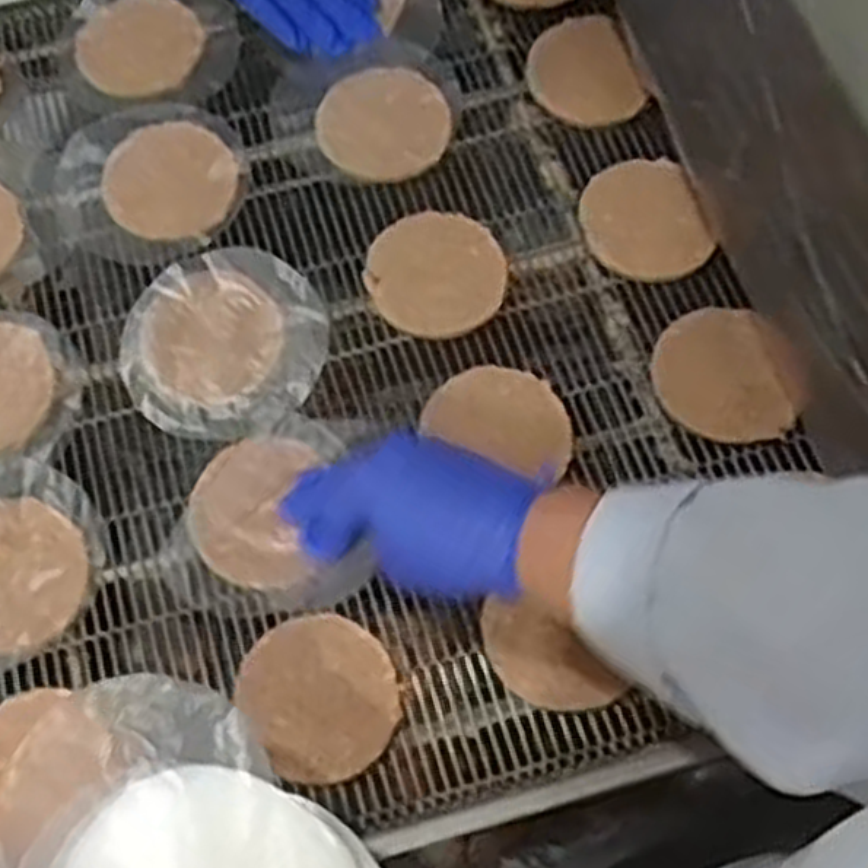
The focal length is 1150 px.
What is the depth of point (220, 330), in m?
0.672
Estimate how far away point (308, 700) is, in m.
0.583
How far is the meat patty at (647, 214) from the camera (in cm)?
69.4
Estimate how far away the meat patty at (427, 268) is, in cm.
69.1
